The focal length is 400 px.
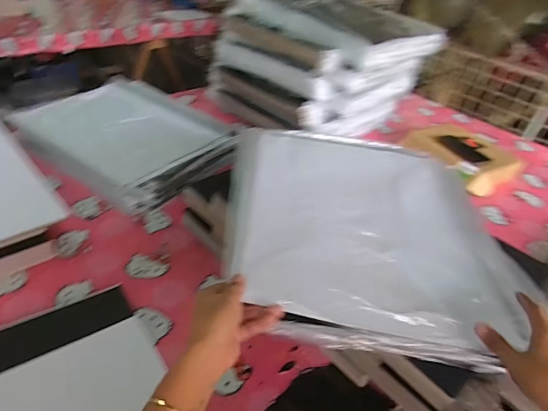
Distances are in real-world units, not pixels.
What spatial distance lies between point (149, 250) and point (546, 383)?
0.695 m

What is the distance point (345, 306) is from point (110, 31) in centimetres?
231.5

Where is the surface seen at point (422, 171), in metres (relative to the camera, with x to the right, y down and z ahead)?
(0.307, -0.071, 0.853)

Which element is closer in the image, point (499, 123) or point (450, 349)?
point (450, 349)

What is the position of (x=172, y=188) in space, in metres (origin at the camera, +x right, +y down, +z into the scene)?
(-0.262, -0.045, 1.000)

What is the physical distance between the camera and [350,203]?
0.769m

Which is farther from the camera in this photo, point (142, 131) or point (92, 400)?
point (142, 131)

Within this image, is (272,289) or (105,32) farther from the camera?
(105,32)

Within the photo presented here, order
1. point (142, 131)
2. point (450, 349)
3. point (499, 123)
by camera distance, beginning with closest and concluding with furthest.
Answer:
point (450, 349)
point (142, 131)
point (499, 123)

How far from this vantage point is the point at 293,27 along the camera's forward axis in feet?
3.849

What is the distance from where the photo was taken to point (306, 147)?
90.6 cm

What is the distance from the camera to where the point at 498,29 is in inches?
67.25

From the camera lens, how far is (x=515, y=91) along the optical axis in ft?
5.576

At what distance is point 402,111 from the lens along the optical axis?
74.23 inches

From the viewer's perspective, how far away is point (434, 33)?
123.2 cm

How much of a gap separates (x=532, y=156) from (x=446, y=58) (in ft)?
1.947

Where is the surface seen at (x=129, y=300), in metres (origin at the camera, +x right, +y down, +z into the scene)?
(-0.273, 0.179, 0.725)

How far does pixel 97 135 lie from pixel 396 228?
914 mm

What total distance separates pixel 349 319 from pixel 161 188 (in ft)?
2.119

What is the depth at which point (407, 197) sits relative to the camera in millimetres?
792

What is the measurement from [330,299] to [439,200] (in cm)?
36.2

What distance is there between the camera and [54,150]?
107.2cm

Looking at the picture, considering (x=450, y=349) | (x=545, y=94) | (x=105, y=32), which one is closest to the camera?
(x=450, y=349)
